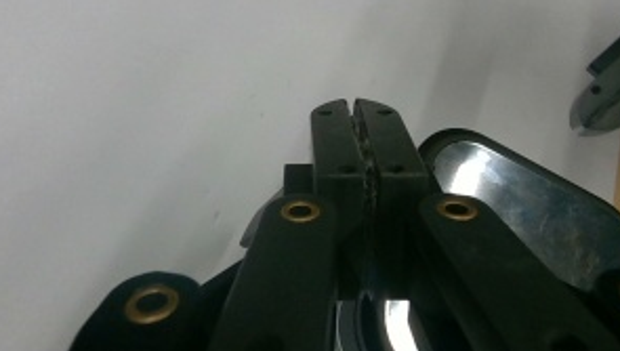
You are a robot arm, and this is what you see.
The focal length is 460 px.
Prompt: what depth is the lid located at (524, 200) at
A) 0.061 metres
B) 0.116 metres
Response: B) 0.116 metres

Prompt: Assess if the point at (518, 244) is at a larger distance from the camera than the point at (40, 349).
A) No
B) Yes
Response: A) No

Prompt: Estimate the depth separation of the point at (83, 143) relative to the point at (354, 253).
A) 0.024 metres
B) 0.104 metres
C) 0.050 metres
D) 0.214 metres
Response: B) 0.104 metres

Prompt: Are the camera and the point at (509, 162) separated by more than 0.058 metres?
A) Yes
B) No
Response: A) Yes

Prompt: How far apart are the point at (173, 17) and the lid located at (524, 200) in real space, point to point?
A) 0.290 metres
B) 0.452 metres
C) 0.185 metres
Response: C) 0.185 metres

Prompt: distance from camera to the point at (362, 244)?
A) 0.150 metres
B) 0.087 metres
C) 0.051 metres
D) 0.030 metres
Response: B) 0.087 metres

